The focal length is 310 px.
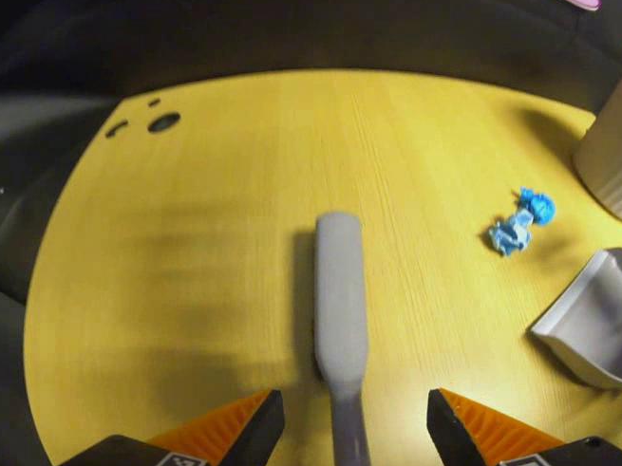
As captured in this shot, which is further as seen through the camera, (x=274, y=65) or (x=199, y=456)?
(x=274, y=65)

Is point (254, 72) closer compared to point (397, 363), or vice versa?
point (397, 363)

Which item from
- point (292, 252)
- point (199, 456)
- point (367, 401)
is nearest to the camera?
point (199, 456)

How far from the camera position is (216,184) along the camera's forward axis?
31.8 centimetres

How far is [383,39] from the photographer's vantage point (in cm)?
36.1

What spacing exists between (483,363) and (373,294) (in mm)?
122

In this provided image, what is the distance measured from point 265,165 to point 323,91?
18.6cm

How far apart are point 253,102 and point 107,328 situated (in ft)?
1.216

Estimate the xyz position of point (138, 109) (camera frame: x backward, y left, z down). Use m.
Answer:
(-0.421, 0.304, -0.244)

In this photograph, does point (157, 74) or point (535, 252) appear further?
point (157, 74)

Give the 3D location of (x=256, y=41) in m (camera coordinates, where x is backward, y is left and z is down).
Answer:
(-0.360, 0.093, -0.321)

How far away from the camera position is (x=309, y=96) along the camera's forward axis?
15.99 inches

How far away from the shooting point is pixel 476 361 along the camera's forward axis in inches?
8.17

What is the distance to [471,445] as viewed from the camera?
70 millimetres

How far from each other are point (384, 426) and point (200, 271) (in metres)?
0.213

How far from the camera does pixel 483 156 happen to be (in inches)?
13.45

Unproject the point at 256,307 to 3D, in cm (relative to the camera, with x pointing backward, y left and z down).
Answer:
(-24.1, 4.6, 6.8)

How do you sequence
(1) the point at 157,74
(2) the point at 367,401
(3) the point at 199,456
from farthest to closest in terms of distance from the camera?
(1) the point at 157,74 > (2) the point at 367,401 > (3) the point at 199,456

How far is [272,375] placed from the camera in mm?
208

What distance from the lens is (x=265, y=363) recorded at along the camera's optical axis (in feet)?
0.702

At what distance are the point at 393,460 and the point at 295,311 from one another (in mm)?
161

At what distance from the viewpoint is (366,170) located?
32.9 centimetres

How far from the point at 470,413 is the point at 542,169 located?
1.332ft
